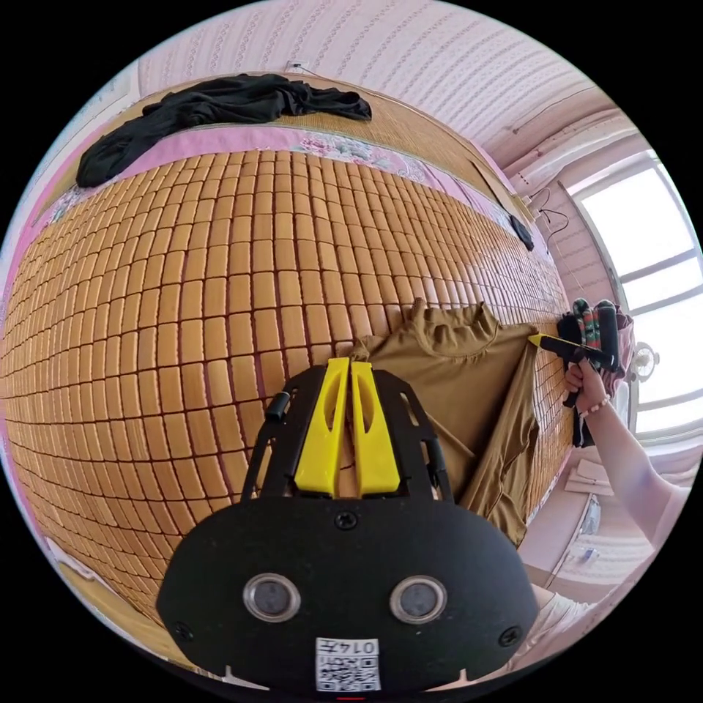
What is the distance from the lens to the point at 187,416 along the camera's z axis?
0.474 feet

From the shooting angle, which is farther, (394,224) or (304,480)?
(394,224)

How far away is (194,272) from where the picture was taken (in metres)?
0.163

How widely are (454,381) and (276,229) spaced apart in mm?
298

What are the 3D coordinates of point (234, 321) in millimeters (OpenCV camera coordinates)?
(-111, -35, 174)

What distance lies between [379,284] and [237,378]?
7.56 inches

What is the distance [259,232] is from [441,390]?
0.294m

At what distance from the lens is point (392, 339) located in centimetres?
22.9

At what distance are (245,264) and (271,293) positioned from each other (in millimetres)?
44

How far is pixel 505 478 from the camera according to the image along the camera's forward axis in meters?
0.301

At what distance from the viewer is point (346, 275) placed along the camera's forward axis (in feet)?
0.748

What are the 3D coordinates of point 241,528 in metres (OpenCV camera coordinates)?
(-0.031, 0.046, 0.041)

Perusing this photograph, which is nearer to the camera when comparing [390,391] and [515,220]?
[390,391]

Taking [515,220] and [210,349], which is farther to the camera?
[515,220]

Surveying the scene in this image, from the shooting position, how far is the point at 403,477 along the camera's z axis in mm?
63

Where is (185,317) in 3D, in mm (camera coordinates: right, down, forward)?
(-158, -40, 156)

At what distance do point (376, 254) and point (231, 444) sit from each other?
10.77 inches

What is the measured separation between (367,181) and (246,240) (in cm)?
24.4

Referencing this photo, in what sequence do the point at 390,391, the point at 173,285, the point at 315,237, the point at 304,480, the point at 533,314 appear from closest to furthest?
the point at 304,480 → the point at 390,391 → the point at 173,285 → the point at 315,237 → the point at 533,314

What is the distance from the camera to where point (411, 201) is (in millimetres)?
314

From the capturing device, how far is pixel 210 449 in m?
0.148

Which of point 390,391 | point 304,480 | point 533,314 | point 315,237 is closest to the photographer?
point 304,480

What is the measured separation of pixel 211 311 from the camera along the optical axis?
0.167 m
